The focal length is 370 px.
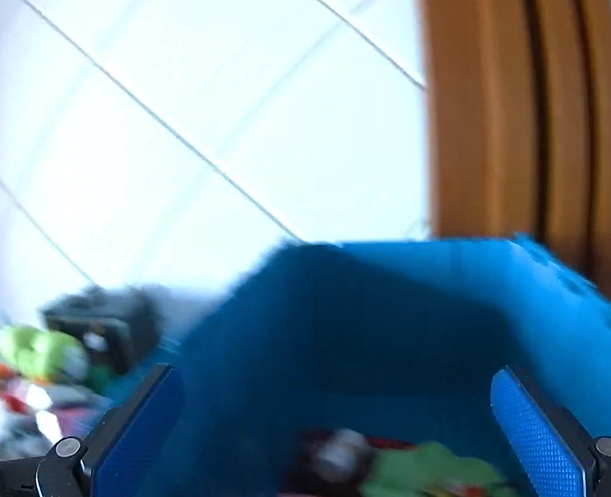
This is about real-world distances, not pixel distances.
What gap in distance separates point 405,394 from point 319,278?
245 mm

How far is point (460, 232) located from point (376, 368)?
0.270m

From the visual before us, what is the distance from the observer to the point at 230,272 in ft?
2.294

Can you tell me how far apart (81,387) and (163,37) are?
0.624 metres

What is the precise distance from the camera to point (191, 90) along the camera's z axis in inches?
24.06

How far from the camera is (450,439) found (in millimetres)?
445

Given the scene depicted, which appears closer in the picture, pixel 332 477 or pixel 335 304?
pixel 332 477

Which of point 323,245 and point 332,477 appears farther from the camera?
point 323,245

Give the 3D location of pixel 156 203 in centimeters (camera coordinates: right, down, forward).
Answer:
(-28.8, -8.6, 67.4)

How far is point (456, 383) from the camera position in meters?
0.564

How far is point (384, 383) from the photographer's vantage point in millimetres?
597

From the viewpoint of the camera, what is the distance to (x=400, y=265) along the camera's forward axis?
0.543 metres

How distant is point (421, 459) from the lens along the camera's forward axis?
0.386 metres

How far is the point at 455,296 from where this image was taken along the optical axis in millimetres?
533

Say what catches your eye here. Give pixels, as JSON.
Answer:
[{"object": "blue crate", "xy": [587, 329]}]

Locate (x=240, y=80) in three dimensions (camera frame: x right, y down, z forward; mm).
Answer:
(-118, -293, 601)

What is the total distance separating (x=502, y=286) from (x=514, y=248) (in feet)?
0.222

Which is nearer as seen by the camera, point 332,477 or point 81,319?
point 332,477
